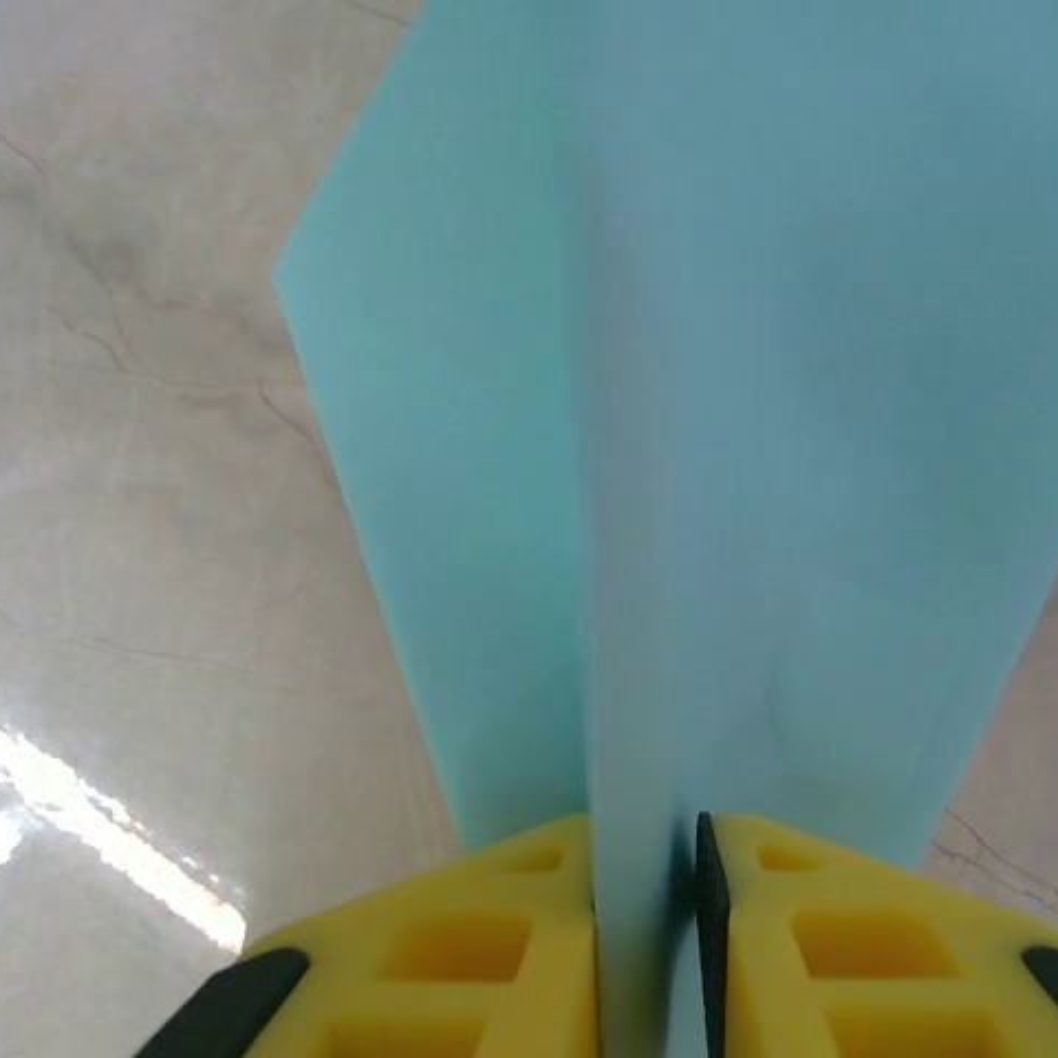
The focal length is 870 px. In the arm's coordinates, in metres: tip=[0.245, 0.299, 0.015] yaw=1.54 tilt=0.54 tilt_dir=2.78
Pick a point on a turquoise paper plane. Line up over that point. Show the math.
Turquoise paper plane: pixel (836, 331)
Spot straight below the gripper: (662, 858)
Offset right in the picture ≈ 0.021 m
Offset up in the picture ≈ 0.059 m
Picture right, in the arm's axes = (cos(yaw), sin(yaw)) = (cos(1.54), sin(1.54)) = (0.031, 1.000)
Picture up, in the arm's axes = (-sin(yaw), cos(yaw)) = (-1.000, 0.031)
Move = offset right × picture right + offset up × picture up = 0.021 × (0.031, 1.000) + 0.059 × (-1.000, 0.031) = (-0.058, 0.023) m
Target = tip + move = (0.245, 0.299) + (-0.058, 0.023) = (0.187, 0.322) m
Length of the move = √((-0.058)² + 0.023²) = 0.062 m
Lined up already (within 0.02 m)? 0.062 ≥ 0.02, so no
